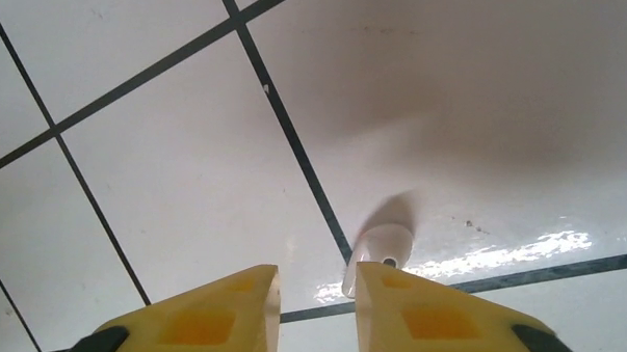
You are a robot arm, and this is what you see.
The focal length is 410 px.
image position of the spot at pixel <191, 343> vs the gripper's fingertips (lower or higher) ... lower
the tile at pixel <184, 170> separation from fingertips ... 7.5cm
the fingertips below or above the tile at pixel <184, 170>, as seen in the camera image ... below
